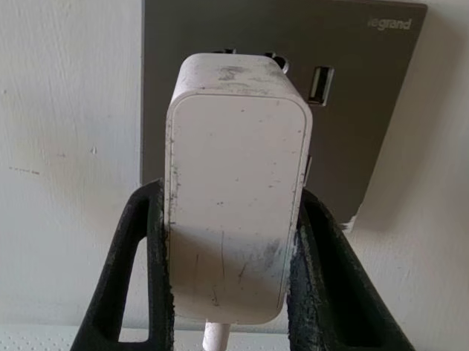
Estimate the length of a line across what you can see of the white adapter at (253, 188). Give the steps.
Actual size ≈ 3.0 cm
Edges: (165, 185), (301, 191)
Size in the image = √((301 − 165)² + (191 − 185)²) = 136 px
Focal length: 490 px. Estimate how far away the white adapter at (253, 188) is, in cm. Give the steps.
Depth = focal length × actual size / size in the image = 490 × 3.0 / 136 = 10.8 cm
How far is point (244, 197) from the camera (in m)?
0.11
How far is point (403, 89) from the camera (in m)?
0.18
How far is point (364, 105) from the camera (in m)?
0.17
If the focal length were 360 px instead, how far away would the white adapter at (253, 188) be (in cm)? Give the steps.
Depth = focal length × actual size / size in the image = 360 × 3.0 / 136 = 7.9 cm
